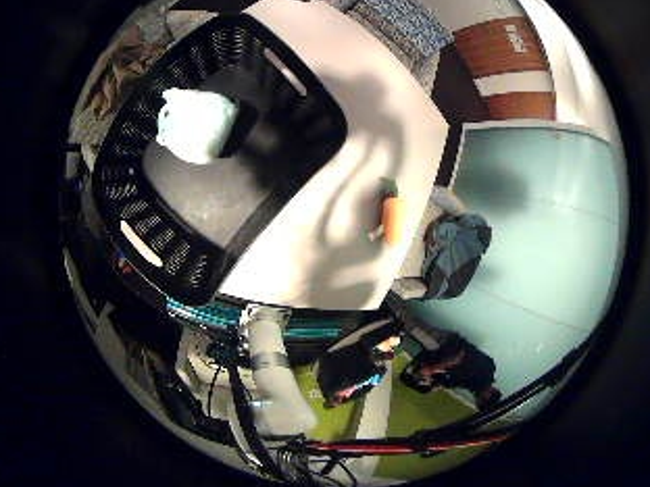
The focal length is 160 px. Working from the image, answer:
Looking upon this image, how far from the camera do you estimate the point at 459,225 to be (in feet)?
3.415

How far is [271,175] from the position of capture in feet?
0.897

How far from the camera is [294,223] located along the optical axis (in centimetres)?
33.5

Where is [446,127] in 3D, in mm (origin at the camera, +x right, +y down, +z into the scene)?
(496, -442, 395)

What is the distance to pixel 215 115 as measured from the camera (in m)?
0.135

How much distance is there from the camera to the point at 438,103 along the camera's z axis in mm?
1201

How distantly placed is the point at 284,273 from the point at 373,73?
0.570 m

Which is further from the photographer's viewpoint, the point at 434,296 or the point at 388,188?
the point at 434,296

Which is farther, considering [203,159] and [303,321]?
[303,321]

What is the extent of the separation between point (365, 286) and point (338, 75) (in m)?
0.595

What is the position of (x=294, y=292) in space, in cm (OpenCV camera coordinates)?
(-7.7, 12.7, 40.3)

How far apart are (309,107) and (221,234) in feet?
0.918

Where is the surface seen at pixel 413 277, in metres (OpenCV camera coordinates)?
(0.717, 0.316, 1.190)

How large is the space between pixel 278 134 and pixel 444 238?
48.50 inches

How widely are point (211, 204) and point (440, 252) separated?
1.450 meters

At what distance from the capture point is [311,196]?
32.5 centimetres

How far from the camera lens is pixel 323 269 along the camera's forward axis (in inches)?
16.11

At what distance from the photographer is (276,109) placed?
0.221 m

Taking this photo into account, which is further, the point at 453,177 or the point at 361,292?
the point at 453,177

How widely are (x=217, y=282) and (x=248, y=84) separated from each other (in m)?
0.344

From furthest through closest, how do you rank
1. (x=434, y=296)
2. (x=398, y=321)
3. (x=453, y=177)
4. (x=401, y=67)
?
(x=453, y=177), (x=398, y=321), (x=434, y=296), (x=401, y=67)

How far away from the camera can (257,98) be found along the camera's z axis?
199mm

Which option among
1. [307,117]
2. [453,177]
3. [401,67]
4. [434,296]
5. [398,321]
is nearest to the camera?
[307,117]
